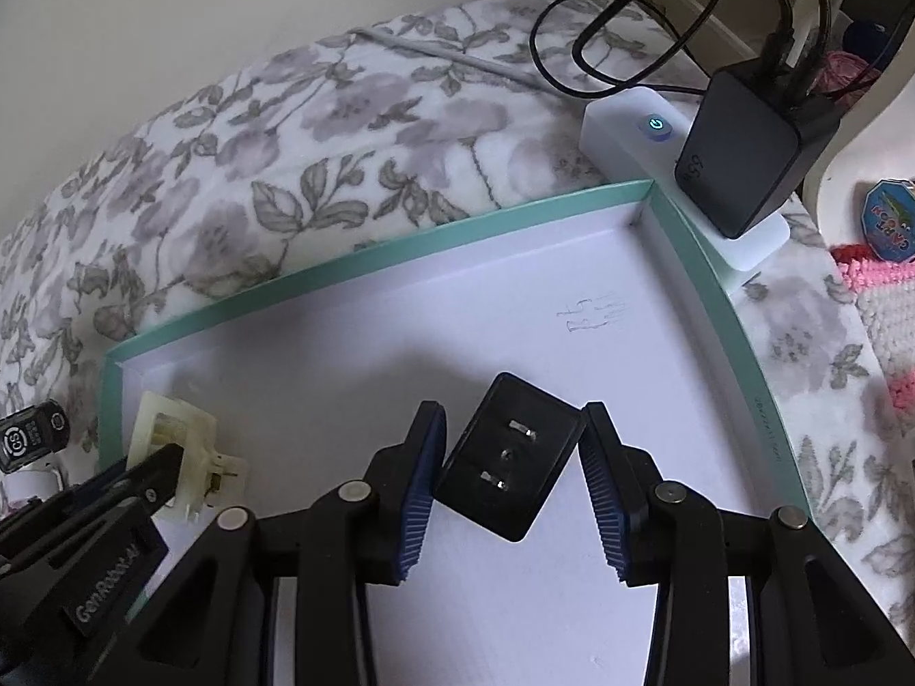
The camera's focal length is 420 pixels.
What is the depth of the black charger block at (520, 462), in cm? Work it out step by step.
True size ≈ 2.6 cm
Edge pixels: (464, 431), (555, 482)
Apparent size = sqrt((555 - 464)^2 + (482 - 431)^2) = 104 px
Distance from the camera = focal length * true size / apparent size = 420 * 2.6 / 104 = 10.5 cm
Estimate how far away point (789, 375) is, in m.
0.16
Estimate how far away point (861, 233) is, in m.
0.21
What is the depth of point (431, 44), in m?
0.28
